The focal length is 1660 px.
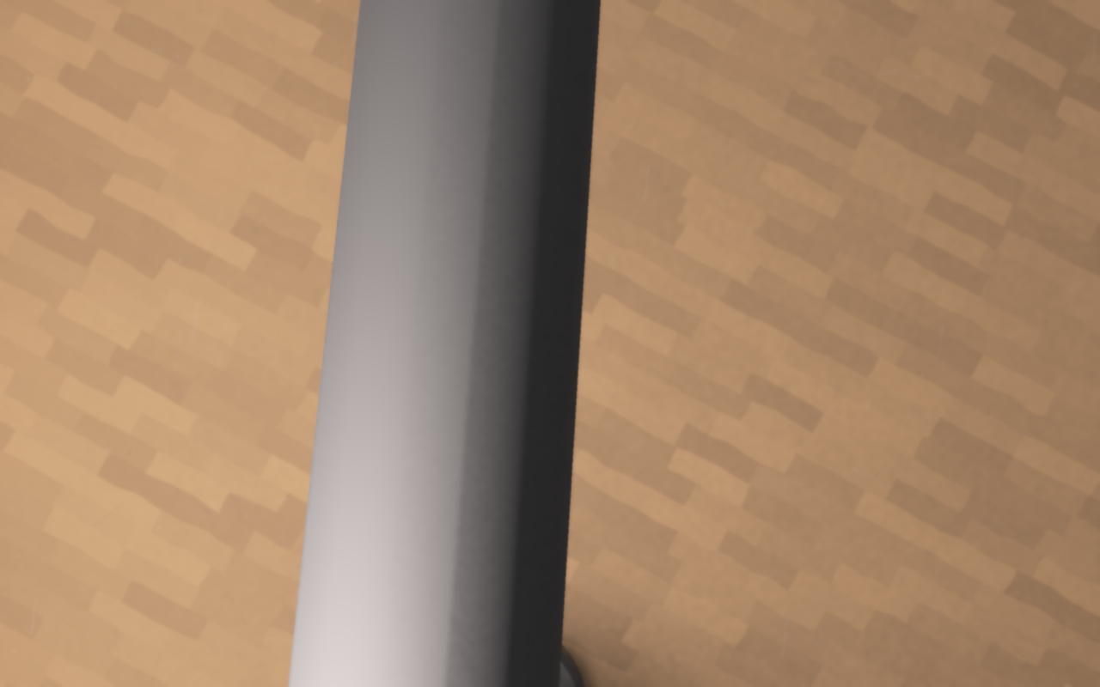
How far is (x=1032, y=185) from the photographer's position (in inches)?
35.82

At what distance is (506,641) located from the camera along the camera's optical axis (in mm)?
329

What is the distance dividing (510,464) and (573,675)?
547 millimetres

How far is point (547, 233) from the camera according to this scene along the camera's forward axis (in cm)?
35.6

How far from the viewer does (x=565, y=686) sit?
862mm

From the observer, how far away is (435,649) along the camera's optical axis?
323 mm

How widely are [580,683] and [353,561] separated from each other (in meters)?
0.553

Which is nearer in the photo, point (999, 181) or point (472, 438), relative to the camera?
point (472, 438)

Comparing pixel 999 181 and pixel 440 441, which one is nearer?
pixel 440 441

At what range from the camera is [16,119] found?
0.911m

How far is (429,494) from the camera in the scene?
0.332 m

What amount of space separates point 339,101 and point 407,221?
0.579m

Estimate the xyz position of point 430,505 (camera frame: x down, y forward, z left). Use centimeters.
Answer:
(3.2, 33.1, 2.4)

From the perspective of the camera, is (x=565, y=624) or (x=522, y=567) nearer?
(x=522, y=567)

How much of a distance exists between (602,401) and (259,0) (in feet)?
0.954

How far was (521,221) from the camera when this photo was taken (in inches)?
13.86

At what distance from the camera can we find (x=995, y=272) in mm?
908

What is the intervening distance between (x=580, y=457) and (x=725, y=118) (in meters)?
0.202

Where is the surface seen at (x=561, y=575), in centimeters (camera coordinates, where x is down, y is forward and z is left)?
(4.9, 35.0, -0.2)

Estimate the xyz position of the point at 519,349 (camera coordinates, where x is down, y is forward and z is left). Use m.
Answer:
(0.001, 0.345, 0.006)

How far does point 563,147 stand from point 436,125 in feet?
0.096
